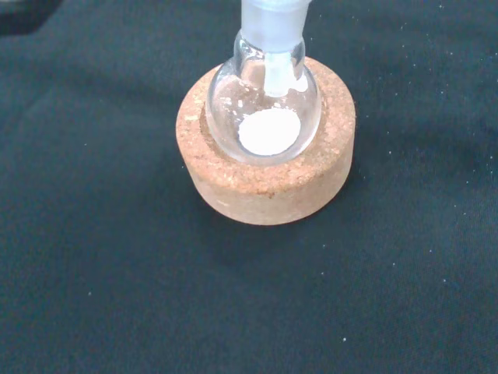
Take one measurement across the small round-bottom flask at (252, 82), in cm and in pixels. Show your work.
Real span ≈ 4.3 cm
Edges: (211, 82), (315, 82)
Span in the image = 315 − 211 = 104 px
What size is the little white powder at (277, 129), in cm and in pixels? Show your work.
Real span ≈ 2.6 cm
Edges: (239, 139), (300, 124)
Span in the image = √((300 − 239)² + (139 − 124)²) = 63 px
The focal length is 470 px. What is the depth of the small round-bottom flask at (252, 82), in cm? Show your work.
Depth = focal length × real span / span in the image = 470 × 4.3 / 104 = 19.4 cm
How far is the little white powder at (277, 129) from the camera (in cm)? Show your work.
Depth = focal length × real span / span in the image = 470 × 2.6 / 63 = 19.4 cm
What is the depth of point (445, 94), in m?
0.239
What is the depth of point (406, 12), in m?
0.272
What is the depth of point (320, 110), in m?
0.200
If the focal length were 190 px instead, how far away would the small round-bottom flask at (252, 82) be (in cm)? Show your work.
Depth = focal length × real span / span in the image = 190 × 4.3 / 104 = 7.9 cm
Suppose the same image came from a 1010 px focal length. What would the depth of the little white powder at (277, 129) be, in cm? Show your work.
Depth = focal length × real span / span in the image = 1010 × 2.6 / 63 = 41.7 cm
